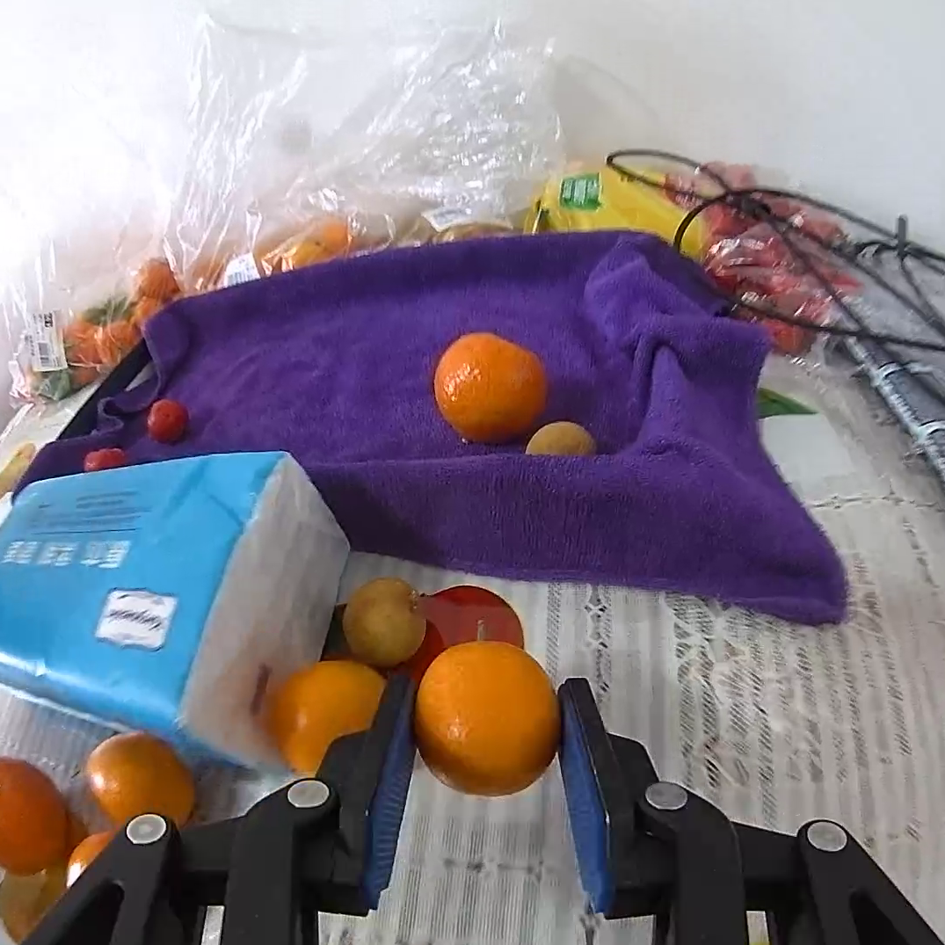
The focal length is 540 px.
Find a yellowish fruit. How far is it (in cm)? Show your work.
Location: (384, 619)
Endpoints: (345, 638), (419, 610)
Span in the image = √((419 − 345)² + (638 − 610)²) = 79 px
Actual span ≈ 2.4 cm
Distance = focal length × actual span ÷ span in the image = 540 × 2.4 ÷ 79 = 16.4 cm
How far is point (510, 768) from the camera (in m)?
0.10
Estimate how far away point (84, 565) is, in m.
0.13
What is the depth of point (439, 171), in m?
0.29
